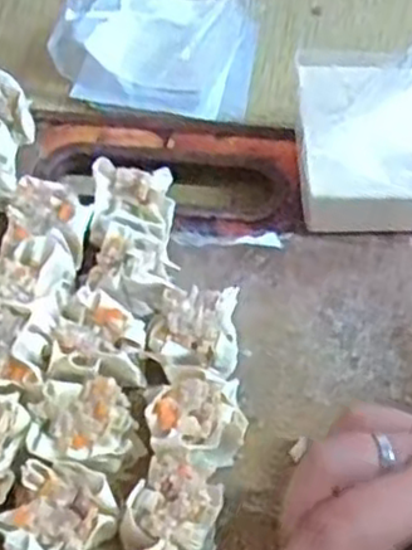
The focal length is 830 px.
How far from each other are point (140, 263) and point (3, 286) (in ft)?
0.176

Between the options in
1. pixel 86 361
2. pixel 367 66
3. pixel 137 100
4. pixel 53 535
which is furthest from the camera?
pixel 137 100

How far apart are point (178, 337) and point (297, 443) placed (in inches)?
2.36

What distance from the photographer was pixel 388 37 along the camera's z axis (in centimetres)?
47.7

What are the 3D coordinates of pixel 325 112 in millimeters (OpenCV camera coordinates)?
(53, -71, 376)

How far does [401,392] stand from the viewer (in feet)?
1.068

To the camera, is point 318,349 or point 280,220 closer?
point 318,349

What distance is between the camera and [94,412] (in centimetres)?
29.7

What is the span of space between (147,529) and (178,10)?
30.9 centimetres

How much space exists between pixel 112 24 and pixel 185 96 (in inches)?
2.46

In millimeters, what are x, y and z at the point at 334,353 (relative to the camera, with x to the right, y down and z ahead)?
(52, 32, 336)

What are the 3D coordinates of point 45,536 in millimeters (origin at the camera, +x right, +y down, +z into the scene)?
(-53, 86, 270)

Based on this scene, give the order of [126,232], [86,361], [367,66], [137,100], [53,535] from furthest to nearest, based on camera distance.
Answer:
[137,100] > [367,66] > [126,232] > [86,361] > [53,535]

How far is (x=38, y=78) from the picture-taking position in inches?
18.08

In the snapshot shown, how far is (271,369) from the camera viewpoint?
1.087ft

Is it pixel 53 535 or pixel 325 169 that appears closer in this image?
pixel 53 535

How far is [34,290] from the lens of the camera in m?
0.330

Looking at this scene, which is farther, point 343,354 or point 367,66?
point 367,66

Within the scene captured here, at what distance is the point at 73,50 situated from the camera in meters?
0.435

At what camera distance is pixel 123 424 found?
0.978 feet

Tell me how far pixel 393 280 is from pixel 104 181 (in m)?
0.130

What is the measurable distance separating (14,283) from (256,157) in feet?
0.431

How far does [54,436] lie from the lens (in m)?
0.289
